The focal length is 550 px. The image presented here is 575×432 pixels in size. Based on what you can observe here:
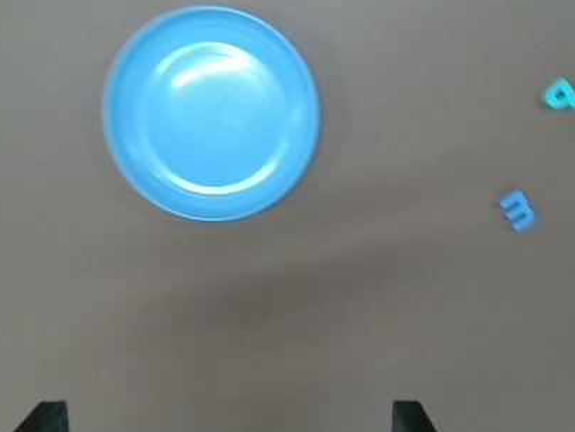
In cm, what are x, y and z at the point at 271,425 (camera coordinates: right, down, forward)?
(-1.8, 22.8, 60.0)

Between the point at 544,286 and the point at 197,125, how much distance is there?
0.391m

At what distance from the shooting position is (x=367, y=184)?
54.7cm

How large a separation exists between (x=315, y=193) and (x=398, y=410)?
40.8 cm

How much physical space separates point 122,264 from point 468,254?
1.157 feet

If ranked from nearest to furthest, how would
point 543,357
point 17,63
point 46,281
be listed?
point 17,63 < point 46,281 < point 543,357

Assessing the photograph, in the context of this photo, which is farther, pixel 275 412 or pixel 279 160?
pixel 275 412

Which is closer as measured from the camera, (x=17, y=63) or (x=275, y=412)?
(x=17, y=63)

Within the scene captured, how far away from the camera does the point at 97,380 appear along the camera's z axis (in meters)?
0.583

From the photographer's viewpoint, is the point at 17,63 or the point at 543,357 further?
the point at 543,357

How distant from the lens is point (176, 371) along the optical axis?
583 millimetres

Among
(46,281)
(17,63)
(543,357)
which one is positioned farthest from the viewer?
(543,357)

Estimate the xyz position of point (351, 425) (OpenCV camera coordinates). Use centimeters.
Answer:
(7.0, 22.8, 60.3)

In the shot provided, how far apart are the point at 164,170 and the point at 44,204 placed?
0.130 metres

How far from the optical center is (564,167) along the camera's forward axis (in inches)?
21.69

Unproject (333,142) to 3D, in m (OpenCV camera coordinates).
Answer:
(0.044, -0.072, 0.537)

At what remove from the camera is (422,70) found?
525 mm

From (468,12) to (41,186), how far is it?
44.5 cm

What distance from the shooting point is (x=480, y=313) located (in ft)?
1.905

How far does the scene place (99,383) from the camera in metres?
0.584

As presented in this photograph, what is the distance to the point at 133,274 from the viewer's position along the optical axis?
1.833 ft

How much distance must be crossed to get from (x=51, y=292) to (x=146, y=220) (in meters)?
0.128

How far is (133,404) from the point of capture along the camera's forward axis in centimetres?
59.0
